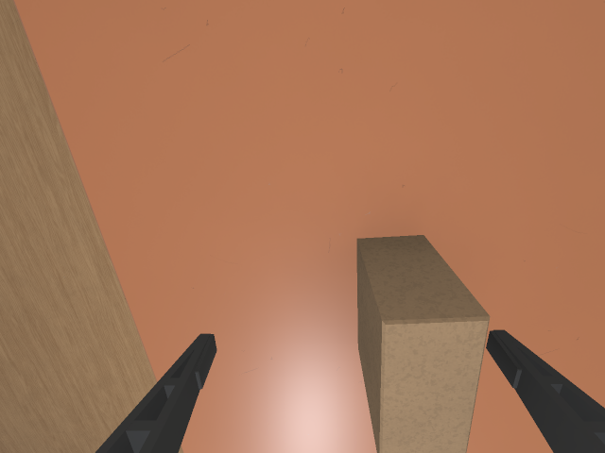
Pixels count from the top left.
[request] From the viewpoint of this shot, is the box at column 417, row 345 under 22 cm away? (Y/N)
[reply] Y
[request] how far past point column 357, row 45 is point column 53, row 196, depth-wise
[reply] 85.0 cm
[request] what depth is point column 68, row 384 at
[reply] 125.5 cm
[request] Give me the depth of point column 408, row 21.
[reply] 11.0 cm
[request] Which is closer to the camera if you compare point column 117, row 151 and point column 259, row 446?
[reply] point column 117, row 151
